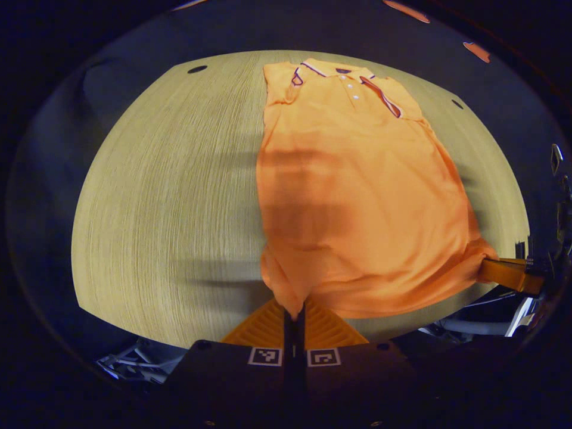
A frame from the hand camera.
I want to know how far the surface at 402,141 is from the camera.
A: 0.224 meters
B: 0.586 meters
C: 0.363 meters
A

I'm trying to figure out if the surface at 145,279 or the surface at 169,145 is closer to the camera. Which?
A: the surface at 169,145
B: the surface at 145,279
B

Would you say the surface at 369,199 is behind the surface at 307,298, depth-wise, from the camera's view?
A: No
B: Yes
B

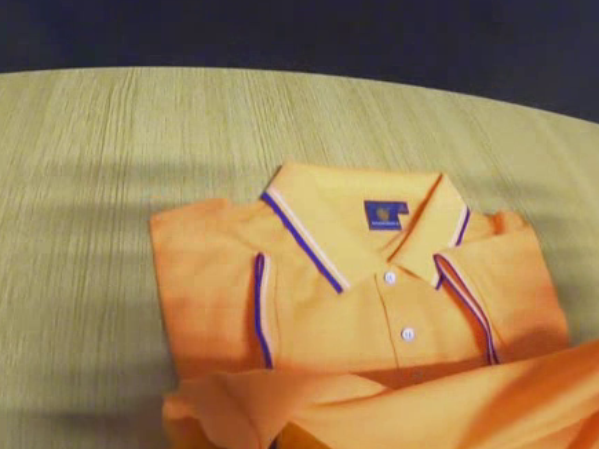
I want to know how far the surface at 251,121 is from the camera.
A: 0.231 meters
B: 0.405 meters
B

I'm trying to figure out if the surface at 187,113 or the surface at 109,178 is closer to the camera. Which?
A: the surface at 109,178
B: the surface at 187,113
A

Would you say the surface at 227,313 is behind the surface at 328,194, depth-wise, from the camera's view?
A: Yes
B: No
B

